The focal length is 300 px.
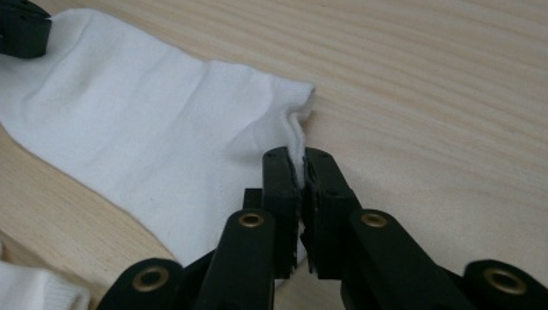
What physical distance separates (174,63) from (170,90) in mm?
18

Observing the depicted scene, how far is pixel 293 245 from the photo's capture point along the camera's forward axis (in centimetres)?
7.8

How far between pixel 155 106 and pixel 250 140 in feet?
0.183

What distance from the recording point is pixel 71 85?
0.144m

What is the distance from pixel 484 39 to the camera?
150 mm

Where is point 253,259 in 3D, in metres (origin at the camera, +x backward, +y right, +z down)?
(-0.058, -0.004, 0.020)

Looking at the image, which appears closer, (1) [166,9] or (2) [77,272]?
(2) [77,272]

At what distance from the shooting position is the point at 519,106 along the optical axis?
0.133m

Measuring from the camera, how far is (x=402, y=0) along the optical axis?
0.165m

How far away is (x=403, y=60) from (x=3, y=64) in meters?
0.208

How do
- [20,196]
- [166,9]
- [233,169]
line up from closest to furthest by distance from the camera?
[233,169] < [20,196] < [166,9]

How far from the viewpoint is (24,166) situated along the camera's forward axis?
5.50 inches

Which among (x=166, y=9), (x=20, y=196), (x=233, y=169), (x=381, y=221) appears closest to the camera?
(x=381, y=221)

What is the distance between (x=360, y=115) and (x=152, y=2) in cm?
14.1

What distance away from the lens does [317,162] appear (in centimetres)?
9.0

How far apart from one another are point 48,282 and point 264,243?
101mm

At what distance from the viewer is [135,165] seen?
0.120m

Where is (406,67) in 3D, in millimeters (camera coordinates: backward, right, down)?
(-146, 64, -42)

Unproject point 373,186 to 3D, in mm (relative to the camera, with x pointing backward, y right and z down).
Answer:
(-124, 40, 13)

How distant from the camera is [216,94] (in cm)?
12.9

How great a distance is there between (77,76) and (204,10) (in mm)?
77

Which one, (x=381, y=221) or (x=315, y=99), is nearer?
(x=381, y=221)

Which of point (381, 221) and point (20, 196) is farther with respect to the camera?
point (20, 196)
